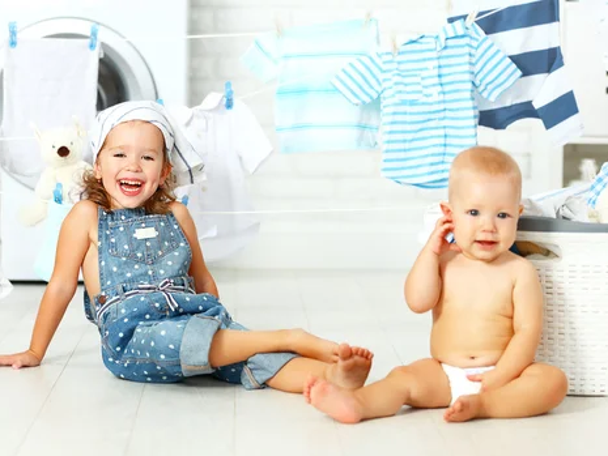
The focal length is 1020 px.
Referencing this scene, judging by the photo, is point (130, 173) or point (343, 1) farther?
point (343, 1)

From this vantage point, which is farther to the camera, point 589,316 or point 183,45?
point 183,45

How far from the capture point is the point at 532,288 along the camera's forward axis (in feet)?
6.00

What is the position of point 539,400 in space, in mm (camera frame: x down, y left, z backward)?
(298, -406, -1745)

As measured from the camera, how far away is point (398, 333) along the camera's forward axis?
2.53 meters

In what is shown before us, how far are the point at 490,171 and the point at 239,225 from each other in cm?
143

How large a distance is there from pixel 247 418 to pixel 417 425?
0.29 meters

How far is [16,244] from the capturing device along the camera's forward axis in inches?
130

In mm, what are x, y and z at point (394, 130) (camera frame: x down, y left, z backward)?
(-244, -224, -2521)

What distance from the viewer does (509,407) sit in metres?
1.73

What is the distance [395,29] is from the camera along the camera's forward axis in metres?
3.74

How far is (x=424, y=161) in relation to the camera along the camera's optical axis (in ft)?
8.29

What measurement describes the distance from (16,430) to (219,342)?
1.36 ft

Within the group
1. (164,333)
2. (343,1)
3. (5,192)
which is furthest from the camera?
(343,1)

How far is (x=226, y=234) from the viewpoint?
314cm

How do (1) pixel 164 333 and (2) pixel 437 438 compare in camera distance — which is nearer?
(2) pixel 437 438

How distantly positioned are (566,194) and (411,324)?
64 cm

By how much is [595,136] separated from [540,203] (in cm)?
150

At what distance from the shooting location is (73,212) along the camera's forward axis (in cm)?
214

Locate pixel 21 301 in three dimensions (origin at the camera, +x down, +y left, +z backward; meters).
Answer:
(0.22, 0.83, -3.01)

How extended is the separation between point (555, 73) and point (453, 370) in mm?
1007

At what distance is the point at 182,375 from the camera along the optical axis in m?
1.96

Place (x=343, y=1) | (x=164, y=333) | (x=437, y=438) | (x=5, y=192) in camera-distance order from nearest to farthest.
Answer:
(x=437, y=438), (x=164, y=333), (x=5, y=192), (x=343, y=1)
